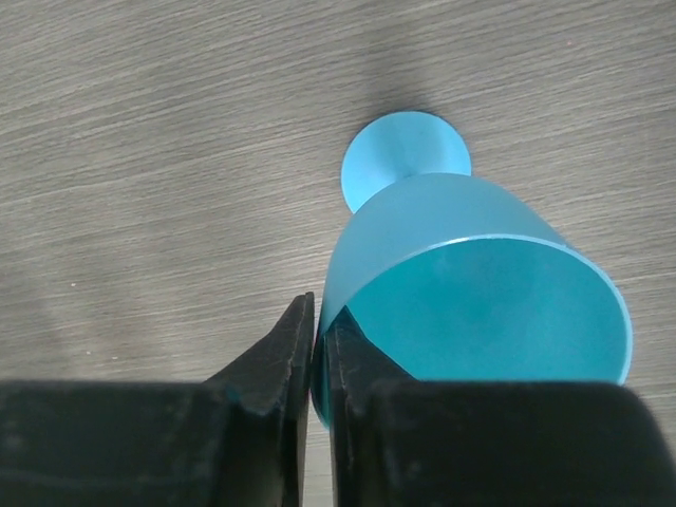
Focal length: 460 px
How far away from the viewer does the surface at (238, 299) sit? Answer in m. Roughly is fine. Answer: 0.32
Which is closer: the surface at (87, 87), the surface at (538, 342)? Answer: surface at (538, 342)
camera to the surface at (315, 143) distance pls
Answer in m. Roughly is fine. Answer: 0.27
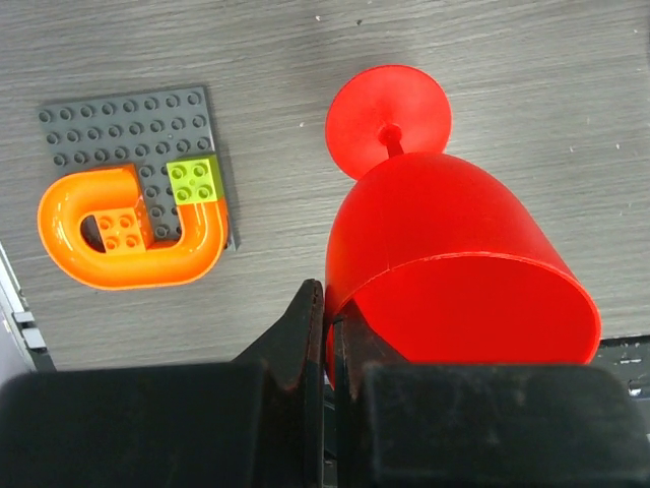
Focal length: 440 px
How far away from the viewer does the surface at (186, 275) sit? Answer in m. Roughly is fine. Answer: 0.35
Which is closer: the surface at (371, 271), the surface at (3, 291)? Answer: surface at (371, 271)
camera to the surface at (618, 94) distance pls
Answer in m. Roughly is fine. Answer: 0.31
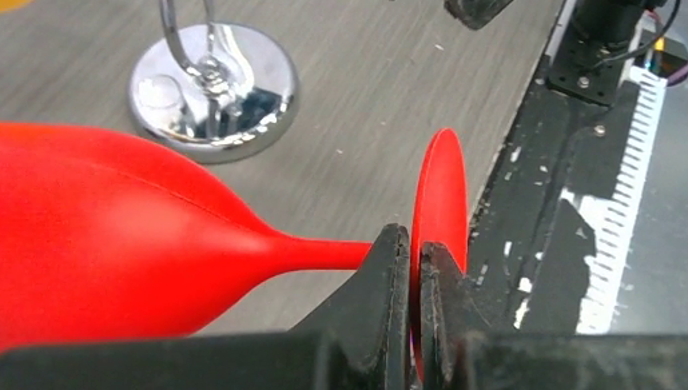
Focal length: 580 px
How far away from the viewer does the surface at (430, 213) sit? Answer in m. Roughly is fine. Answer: 0.14
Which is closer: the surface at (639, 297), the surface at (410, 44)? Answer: surface at (639, 297)
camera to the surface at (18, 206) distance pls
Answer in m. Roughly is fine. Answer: 0.17
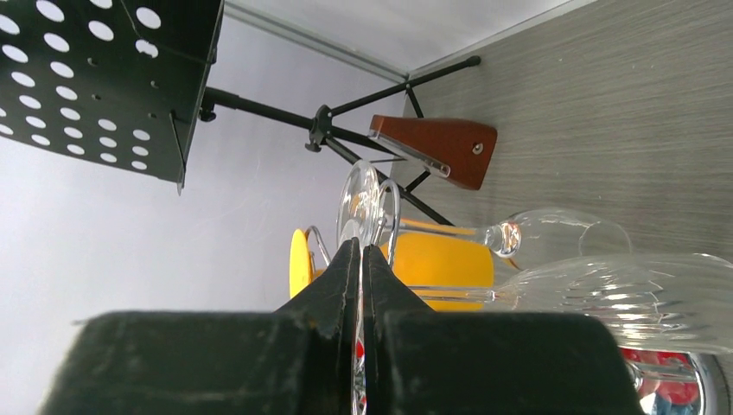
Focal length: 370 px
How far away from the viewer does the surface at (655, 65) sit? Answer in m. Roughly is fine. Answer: 0.42
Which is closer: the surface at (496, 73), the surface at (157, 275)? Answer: surface at (496, 73)
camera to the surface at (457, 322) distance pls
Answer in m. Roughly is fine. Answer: 0.03
